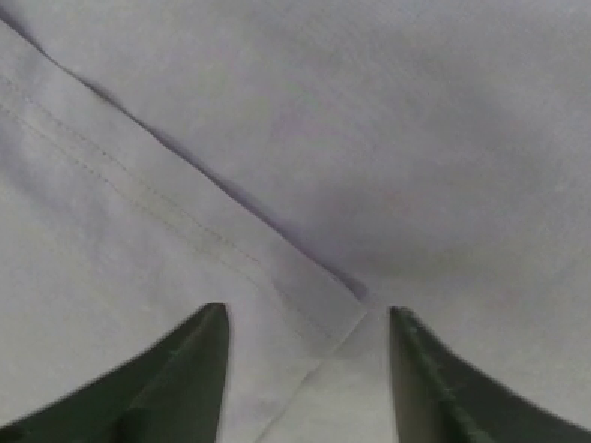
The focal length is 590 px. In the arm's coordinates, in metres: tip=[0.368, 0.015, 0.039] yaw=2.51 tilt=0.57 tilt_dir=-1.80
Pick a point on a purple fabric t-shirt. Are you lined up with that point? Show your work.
Purple fabric t-shirt: pixel (480, 81)
Where the gripper would land: (332, 277)
Gap right in the image ≈ 0.037 m
Gap up in the image ≈ 0.057 m
Image right, in the arm's axes = (cos(yaw), sin(yaw)) = (cos(2.51), sin(2.51)) = (-0.807, 0.590)
Image up, in the arm's axes = (-sin(yaw), cos(yaw)) = (-0.590, -0.807)
Move = gap right * image right + gap up * image up = 0.037 * (-0.807, 0.590) + 0.057 * (-0.590, -0.807) = (-0.063, -0.024) m
New position = tip + move = (0.368, 0.015) + (-0.063, -0.024) = (0.305, -0.009) m
Length of the move = sqrt((-0.063)^2 + (-0.024)^2) = 0.067 m
Lined up (within 0.02 m)? 0.067 >= 0.02, so no
